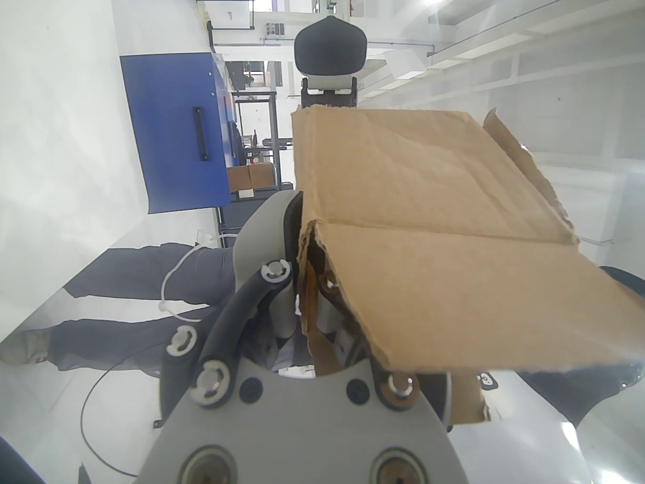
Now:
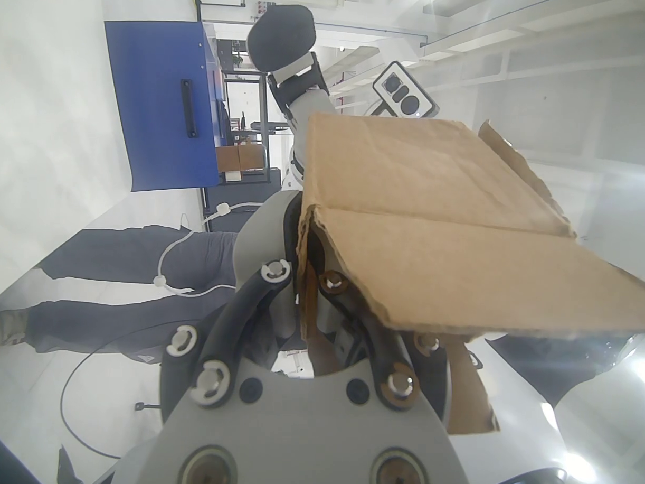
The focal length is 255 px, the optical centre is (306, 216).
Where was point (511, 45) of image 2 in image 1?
[520, 49]
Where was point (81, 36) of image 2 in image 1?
[97, 73]
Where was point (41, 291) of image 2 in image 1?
[64, 311]
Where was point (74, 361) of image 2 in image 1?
[93, 378]
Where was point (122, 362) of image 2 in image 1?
[140, 379]
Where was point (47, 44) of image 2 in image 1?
[66, 83]
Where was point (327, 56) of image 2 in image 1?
hidden
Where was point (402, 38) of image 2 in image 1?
[409, 49]
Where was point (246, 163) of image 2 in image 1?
[257, 181]
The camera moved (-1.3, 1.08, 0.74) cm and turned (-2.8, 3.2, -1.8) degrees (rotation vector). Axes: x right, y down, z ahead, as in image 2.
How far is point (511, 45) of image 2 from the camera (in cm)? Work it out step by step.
Match in image 1: (520, 49)
Lens distortion: too large to triangulate
Depth by eye ≈ 431.9 cm
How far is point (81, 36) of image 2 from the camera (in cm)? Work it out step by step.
Match in image 1: (97, 73)
Lens distortion: too large to triangulate
Depth by eye ≈ 39.9 cm
